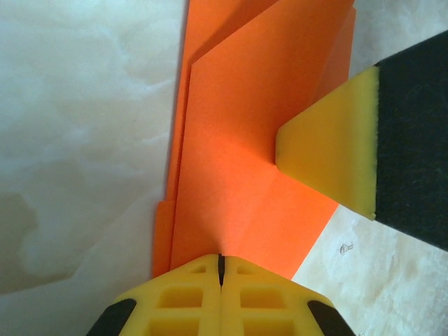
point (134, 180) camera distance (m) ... 0.077
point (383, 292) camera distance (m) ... 0.192
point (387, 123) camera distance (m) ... 0.060
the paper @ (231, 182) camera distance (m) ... 0.095
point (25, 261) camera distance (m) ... 0.063
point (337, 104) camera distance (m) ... 0.069
